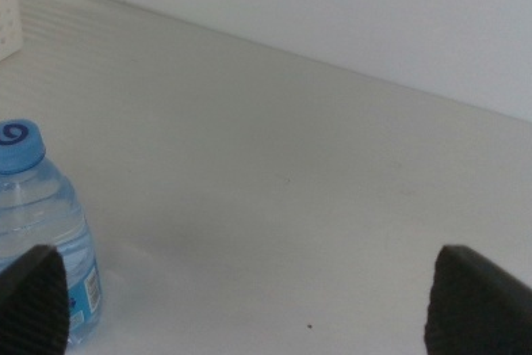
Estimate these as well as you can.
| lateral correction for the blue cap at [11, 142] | 115 mm left. |
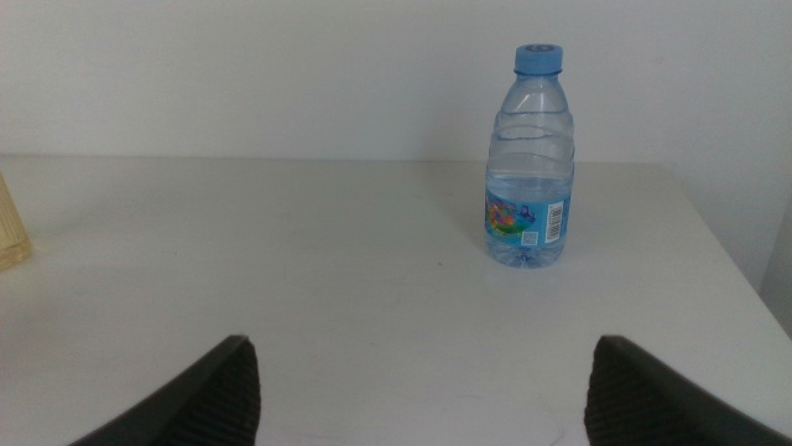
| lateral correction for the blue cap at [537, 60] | 87 mm right. |
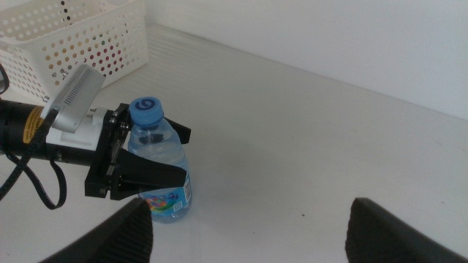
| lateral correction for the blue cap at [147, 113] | 89 mm left. |
